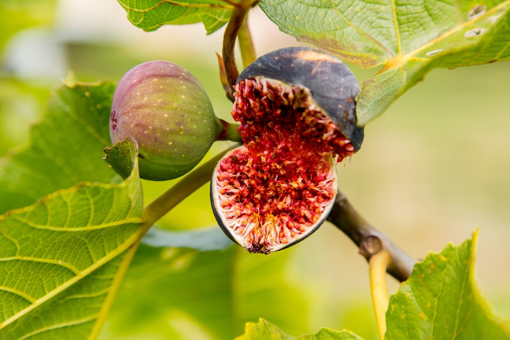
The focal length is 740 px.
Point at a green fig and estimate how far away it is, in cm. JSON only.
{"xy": [164, 118], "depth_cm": 27.9}
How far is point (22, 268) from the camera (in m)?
0.279
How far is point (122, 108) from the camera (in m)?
0.287
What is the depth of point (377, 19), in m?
0.295
